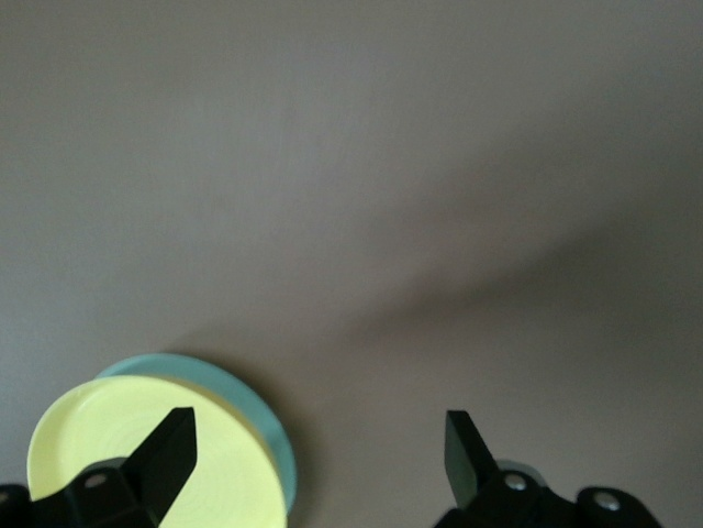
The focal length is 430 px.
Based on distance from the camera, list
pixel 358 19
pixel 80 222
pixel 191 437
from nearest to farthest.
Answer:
pixel 191 437 < pixel 358 19 < pixel 80 222

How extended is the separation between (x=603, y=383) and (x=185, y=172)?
0.291 m

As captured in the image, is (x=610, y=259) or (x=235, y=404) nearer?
(x=610, y=259)

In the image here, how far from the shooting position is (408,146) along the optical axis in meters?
0.244

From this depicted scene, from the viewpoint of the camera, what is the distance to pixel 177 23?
0.250 meters

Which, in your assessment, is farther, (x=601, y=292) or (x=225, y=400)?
(x=225, y=400)

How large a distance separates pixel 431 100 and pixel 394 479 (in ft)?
0.811

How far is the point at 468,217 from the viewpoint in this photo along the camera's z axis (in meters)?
0.247

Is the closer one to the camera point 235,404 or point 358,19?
point 358,19

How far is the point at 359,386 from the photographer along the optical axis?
283mm

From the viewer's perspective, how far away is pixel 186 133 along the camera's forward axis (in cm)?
26.5

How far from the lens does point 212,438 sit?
27.3 cm

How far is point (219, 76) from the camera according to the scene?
0.830ft

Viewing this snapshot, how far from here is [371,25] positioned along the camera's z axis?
0.233 m

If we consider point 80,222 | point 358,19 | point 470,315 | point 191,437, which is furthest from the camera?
point 80,222

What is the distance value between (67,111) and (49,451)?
0.235 m

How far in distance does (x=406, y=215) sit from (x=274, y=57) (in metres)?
0.120

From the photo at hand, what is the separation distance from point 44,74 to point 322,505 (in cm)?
34.8

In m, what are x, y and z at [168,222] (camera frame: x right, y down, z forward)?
(-0.123, -0.028, 0.280)

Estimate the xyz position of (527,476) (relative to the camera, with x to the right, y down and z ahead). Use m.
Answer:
(0.044, 0.053, 0.106)

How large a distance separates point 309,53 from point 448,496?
11.72 inches

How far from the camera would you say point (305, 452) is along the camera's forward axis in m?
0.301

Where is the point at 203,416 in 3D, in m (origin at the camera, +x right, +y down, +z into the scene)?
(-0.096, 0.096, 0.270)
